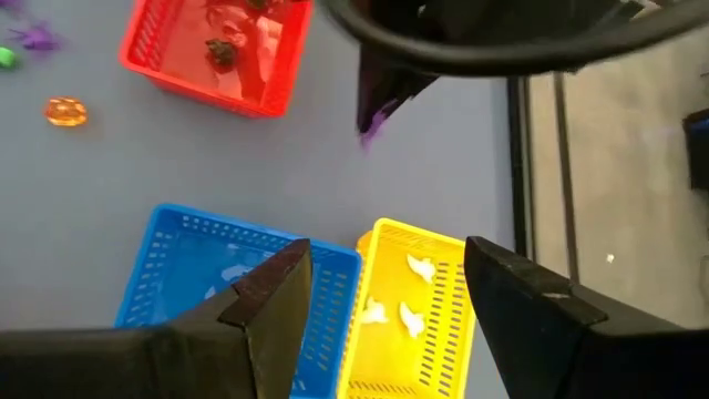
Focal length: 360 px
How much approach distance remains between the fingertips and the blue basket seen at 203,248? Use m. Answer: Along where the gripper points, the separation between its tips and the blue basket seen at 203,248 is 0.159 metres.
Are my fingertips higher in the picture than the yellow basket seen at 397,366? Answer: Yes.
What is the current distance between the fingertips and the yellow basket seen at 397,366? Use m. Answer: The gap between the jaw tips and the yellow basket seen at 397,366 is about 0.275 metres.
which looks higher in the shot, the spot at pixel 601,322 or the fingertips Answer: The fingertips are higher in the shot.
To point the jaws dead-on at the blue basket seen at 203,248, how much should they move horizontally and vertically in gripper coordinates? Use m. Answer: Aligning the claw with the blue basket seen at 203,248 in the end effector's frame takes 0.131 metres left and 0.084 metres down.
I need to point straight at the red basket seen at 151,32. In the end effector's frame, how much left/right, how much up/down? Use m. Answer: The alignment correction needed for the red basket seen at 151,32 in the gripper's own frame is 0.158 metres left and 0.077 metres up.
